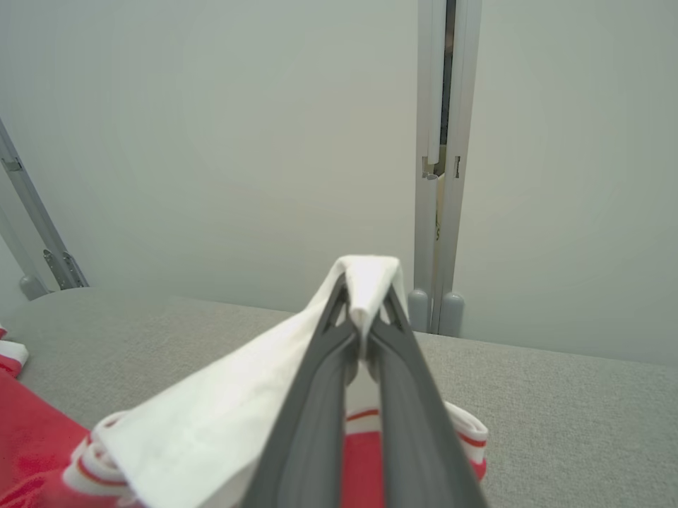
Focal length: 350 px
the point at [585, 449] distance from viewpoint (centimeters) = 26.4
3D distance between the point at [272, 128] and the point at [508, 221] (centimeters) = 43.4
viewer distance to the point at [508, 221] (centimeters) = 56.5
depth of the point at [484, 296] (centimeters) = 64.7
which farther the point at [417, 373] vs the point at [533, 222] = point at [533, 222]
sensor-to-point at [272, 128] distance (centimeters) = 61.6
depth reading for the point at [216, 45] (centimeters) = 57.8
true distance the point at [417, 373] to the point at [216, 45] (centimeters) = 66.8
